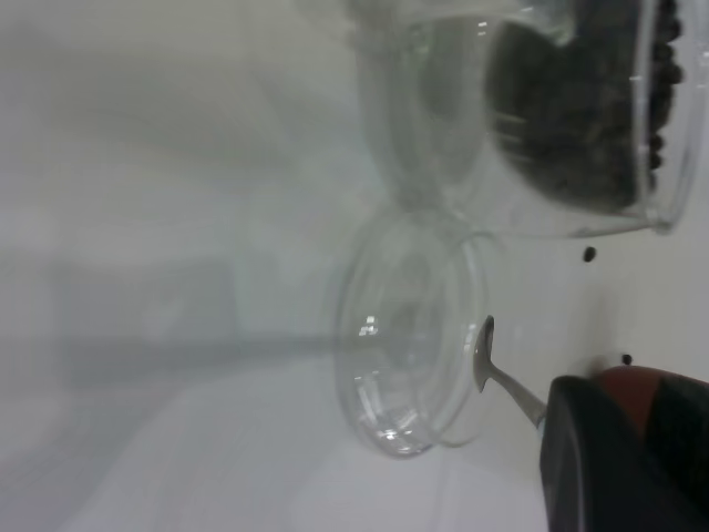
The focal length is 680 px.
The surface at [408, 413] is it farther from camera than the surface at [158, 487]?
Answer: Yes
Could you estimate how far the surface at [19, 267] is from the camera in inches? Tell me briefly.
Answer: Its depth is about 5.3 inches.
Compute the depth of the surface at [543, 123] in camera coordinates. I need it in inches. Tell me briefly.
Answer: I'd say 7.7 inches.
